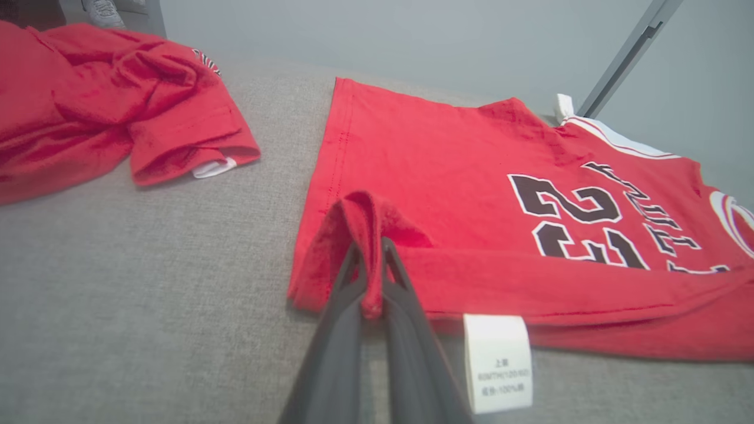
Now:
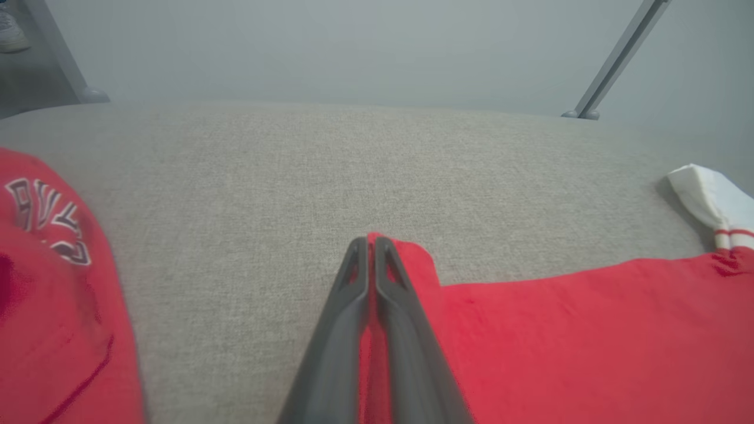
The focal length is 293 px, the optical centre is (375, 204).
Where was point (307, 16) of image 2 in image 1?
[352, 14]
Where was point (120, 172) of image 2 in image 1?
[231, 75]
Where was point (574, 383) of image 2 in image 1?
[484, 190]
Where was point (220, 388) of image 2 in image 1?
[295, 155]
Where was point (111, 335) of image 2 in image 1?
[242, 124]
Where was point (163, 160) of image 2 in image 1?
[256, 74]
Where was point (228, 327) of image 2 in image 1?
[299, 137]
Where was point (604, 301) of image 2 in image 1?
[517, 169]
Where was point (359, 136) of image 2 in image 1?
[381, 83]
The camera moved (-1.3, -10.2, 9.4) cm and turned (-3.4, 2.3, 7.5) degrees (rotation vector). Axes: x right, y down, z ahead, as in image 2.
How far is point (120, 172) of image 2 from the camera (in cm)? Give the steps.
In image 1: (231, 75)
Lens distortion: small
Without the rotation = (231, 75) rotated by (3.4, -2.3, -7.5) degrees = (194, 72)
Parallax in y = 72 − 172 = -100 px
Pixels from centre = 72 − 204 = -132 px
Depth = (focal length × move down − pixels from centre × move ahead) / parallax = (293 × (-10.2) − (-132) × 9.4) / (-100) = (-2988.6 − (-1240.8)) / (-100) = -1747.8 / (-100) = 17.5 cm
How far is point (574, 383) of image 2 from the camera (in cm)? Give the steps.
In image 1: (484, 190)
Lens distortion: small
Without the rotation = (484, 190) rotated by (3.4, -2.3, -7.5) degrees = (468, 160)
Parallax in y = 160 − 383 = -223 px
Pixels from centre = 160 − 204 = -44 px
Depth = (focal length × move down − pixels from centre × move ahead) / parallax = (293 × (-10.2) − (-44) × 9.4) / (-223) = (-2988.6 − (-413.6)) / (-223) = -2575 / (-223) = 11.5 cm
